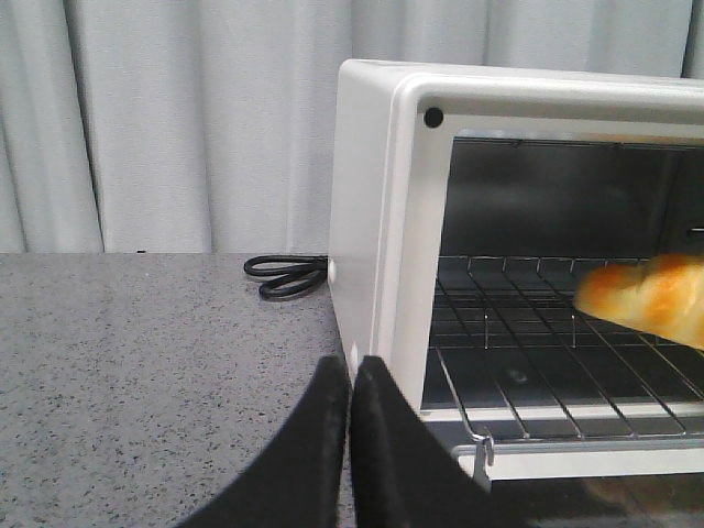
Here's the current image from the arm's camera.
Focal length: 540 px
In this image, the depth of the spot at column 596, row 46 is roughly 566 mm.
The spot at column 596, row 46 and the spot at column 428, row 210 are 445 mm apart.
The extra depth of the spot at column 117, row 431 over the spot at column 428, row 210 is 92 mm.
